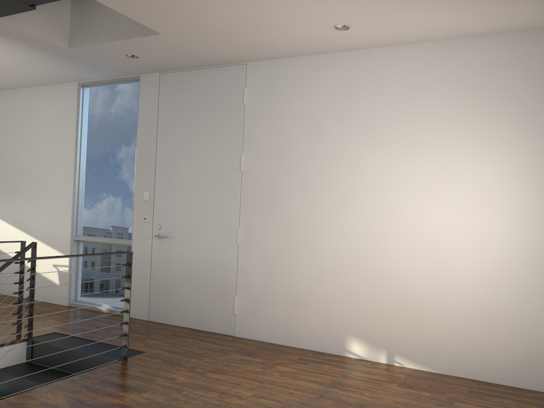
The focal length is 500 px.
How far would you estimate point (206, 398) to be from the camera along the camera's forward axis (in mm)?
2619

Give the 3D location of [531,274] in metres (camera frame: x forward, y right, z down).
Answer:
(3.02, 1.58, 0.43)

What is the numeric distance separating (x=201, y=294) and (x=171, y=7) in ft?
7.34

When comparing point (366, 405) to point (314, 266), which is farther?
point (314, 266)

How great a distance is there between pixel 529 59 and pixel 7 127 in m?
4.99

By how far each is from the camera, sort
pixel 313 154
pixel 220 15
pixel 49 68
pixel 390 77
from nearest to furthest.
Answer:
1. pixel 220 15
2. pixel 390 77
3. pixel 313 154
4. pixel 49 68

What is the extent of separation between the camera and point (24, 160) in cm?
522

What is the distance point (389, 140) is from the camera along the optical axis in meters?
3.45

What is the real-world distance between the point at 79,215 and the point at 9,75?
148cm

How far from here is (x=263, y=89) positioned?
3.93m

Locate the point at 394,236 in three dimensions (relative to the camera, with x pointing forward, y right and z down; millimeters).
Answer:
(3412, 841, 224)

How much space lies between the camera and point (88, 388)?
2696 mm

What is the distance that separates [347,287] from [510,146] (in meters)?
1.42

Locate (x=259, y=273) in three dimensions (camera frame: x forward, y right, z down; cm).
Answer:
(389, -10, 54)

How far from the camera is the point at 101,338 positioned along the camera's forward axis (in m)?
3.72

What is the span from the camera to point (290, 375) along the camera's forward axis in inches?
120

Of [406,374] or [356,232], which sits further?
[356,232]

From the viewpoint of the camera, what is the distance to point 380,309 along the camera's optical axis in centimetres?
343

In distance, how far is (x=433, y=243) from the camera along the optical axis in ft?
10.8

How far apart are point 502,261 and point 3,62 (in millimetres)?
4267

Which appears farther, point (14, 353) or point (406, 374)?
point (14, 353)

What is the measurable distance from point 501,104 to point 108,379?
2905mm

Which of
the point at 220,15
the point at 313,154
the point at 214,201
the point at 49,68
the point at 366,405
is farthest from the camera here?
the point at 49,68
